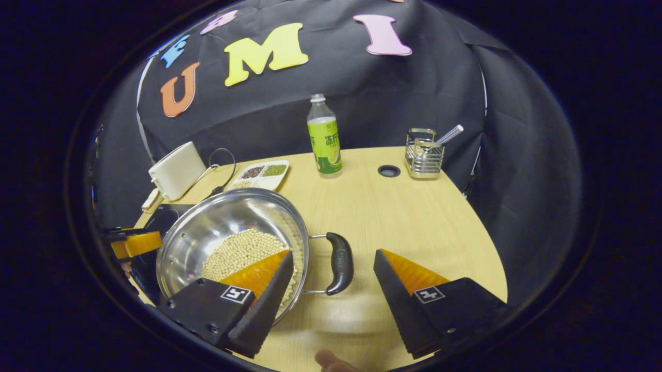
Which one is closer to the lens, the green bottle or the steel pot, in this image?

the steel pot

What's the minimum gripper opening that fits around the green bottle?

~6.1 cm

